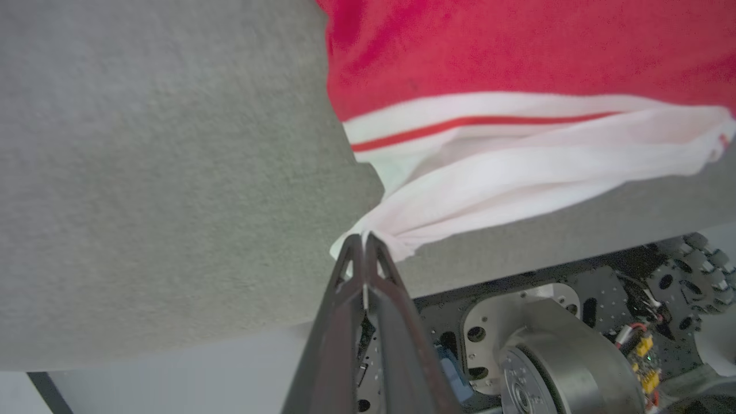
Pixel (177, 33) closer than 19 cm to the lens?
Yes
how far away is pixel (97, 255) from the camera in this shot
14.8 cm
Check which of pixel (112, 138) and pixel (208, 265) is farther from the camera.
Pixel (208, 265)
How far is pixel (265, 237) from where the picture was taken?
15.5 cm
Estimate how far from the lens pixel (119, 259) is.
15.0 cm
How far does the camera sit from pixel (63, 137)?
13.0 cm
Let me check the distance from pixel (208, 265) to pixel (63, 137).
9.3 cm
